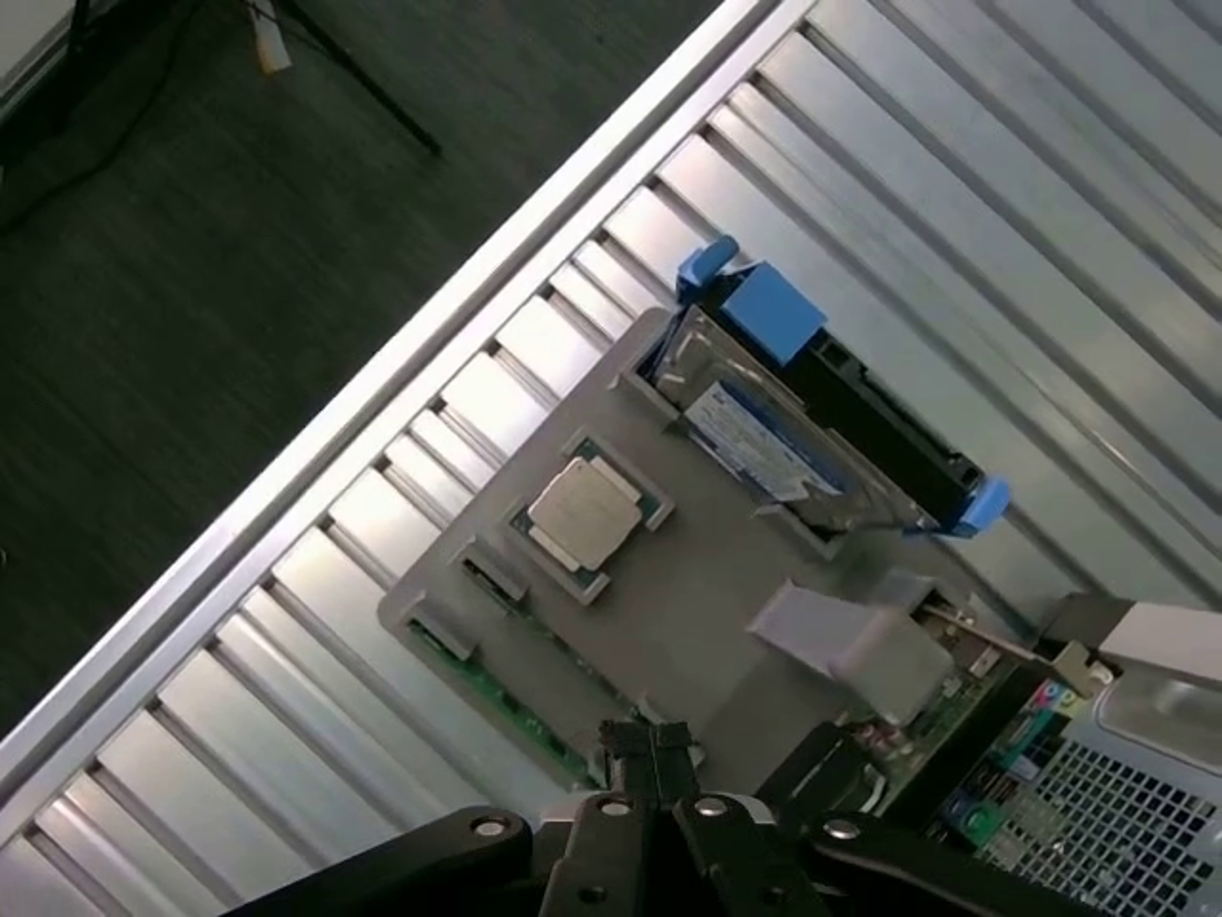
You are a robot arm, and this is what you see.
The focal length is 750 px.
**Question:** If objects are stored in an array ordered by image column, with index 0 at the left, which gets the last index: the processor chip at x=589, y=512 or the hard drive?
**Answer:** the hard drive

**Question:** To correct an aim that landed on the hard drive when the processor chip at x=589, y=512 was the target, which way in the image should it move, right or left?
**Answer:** left

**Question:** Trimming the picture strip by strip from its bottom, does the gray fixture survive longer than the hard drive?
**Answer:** no

